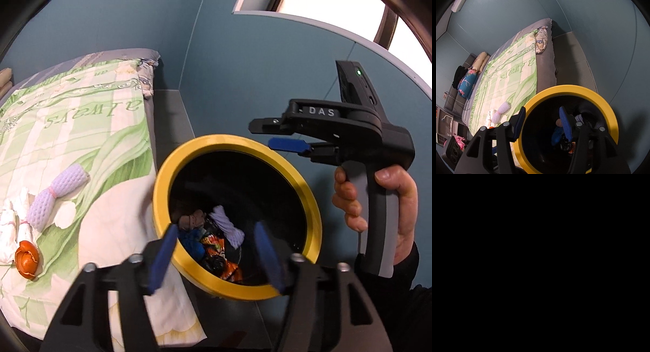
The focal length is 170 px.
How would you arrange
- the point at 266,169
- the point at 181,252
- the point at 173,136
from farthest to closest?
the point at 173,136
the point at 266,169
the point at 181,252

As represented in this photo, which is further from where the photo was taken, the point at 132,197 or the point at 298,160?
the point at 298,160

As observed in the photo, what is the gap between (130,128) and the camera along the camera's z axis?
1.153ft

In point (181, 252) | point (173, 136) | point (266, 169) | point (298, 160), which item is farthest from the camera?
point (173, 136)

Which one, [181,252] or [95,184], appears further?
[95,184]

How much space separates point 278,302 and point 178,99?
168.5 cm

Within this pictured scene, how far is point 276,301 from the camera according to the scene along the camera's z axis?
1.669 feet

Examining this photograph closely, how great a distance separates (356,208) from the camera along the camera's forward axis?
123 millimetres

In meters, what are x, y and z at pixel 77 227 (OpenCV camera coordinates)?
(-0.218, 0.067, 0.186)

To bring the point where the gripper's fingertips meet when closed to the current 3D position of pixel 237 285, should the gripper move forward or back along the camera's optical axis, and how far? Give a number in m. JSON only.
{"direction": "forward", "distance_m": 0.026}

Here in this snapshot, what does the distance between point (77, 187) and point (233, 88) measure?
65.6 centimetres

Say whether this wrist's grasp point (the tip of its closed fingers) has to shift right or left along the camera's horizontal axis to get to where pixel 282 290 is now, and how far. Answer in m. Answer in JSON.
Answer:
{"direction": "right", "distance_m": 0.031}

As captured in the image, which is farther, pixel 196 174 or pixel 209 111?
pixel 209 111

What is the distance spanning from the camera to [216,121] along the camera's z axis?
2.628 feet

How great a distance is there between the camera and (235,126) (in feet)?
2.141

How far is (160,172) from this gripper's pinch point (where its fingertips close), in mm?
120

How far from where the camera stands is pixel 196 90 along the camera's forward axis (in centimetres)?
103.0

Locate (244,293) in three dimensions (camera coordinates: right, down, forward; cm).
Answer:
(3.0, 11.6, 14.8)

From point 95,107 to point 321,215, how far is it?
67.5 centimetres

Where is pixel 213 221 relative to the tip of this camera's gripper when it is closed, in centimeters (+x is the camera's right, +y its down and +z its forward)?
(-0.7, 5.8, 27.7)

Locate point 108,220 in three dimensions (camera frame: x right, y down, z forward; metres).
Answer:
(-0.166, 0.056, 0.215)

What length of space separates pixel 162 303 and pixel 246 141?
313 millimetres

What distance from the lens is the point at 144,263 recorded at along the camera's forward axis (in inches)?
2.81

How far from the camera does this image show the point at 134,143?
330 millimetres

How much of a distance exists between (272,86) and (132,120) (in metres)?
0.413

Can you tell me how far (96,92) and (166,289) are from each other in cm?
62.3

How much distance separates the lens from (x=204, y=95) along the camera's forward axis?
3.010 ft
